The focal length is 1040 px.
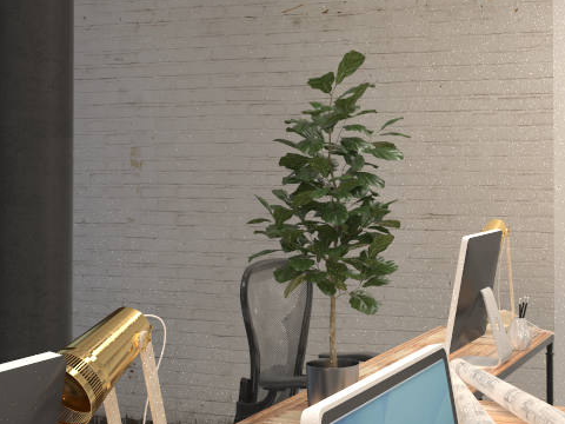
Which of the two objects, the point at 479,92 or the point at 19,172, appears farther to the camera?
the point at 479,92

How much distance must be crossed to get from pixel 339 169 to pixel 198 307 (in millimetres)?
1156

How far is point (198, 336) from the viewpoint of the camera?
596 cm

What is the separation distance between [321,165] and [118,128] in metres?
3.39

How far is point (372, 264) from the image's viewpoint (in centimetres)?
302

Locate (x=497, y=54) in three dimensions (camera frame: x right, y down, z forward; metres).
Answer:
(1.07, -0.79, 5.13)

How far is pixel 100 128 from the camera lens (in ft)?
20.3

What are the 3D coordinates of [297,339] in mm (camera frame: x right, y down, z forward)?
(64, 526, 4378)

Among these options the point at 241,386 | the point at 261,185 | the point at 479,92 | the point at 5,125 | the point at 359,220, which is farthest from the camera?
the point at 261,185

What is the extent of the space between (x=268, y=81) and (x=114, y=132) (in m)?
1.03

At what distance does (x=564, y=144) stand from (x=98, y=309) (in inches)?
113

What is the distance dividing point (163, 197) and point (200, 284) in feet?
1.78

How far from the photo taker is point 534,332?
443 centimetres

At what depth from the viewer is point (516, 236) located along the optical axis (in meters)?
5.13

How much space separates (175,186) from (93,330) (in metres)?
4.15

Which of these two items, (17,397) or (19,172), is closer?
(17,397)

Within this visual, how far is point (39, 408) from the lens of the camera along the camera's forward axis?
5.14 feet

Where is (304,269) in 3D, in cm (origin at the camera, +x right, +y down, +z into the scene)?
(6, 16, 298)

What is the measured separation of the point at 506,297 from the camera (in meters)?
5.16

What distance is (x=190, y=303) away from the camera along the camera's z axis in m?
5.98

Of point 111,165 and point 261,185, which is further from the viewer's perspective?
point 111,165

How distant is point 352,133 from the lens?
18.0 feet

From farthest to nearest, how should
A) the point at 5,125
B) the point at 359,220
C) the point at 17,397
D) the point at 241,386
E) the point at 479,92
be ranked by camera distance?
the point at 479,92 → the point at 5,125 → the point at 241,386 → the point at 359,220 → the point at 17,397
